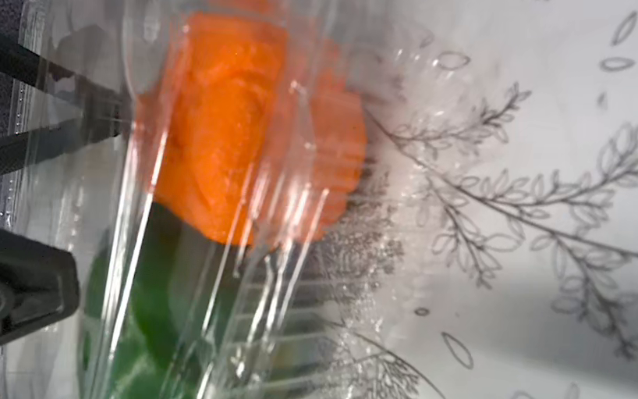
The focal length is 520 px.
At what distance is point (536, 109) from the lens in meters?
0.112

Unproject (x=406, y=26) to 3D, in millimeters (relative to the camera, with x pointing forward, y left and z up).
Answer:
(139, -20, 41)

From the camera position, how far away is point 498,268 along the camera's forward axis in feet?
0.379

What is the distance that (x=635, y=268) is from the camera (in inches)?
3.84

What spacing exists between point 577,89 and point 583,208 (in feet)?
0.066

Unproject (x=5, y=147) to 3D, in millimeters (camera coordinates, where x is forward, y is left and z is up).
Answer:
(187, 124, 19)

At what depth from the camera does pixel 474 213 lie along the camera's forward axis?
12.0 centimetres

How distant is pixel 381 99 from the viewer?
14.3 cm

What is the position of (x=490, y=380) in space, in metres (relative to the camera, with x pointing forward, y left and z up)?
(0.115, -0.033, -0.034)

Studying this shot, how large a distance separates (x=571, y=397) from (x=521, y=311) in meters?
0.015

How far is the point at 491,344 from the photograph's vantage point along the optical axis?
115mm

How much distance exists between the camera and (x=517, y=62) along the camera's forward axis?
0.115m

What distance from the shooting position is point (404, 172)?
0.445 ft

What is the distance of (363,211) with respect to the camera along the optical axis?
145 millimetres

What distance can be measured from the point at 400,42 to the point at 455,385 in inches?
3.02
